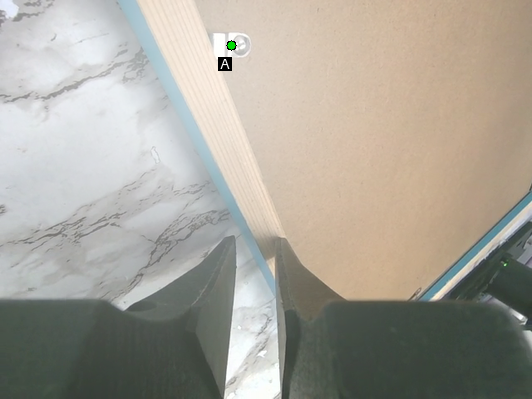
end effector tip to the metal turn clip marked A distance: 8 centimetres
